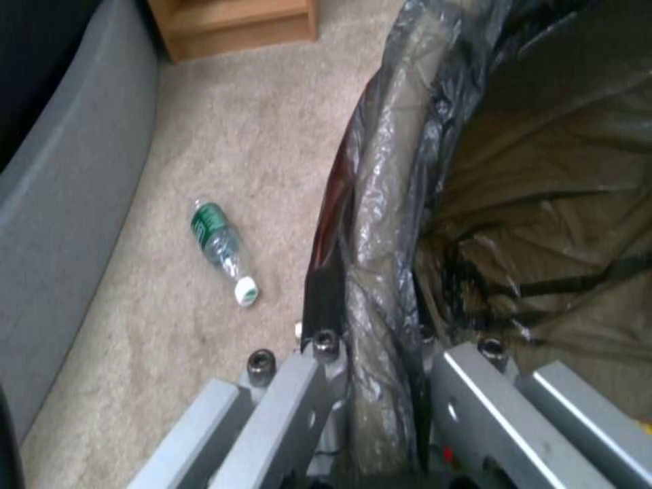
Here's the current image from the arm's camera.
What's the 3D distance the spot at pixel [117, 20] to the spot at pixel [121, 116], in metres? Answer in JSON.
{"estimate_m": 0.162}
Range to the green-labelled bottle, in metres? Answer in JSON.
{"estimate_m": 0.559}
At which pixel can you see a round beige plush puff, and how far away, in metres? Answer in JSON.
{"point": null, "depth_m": null}
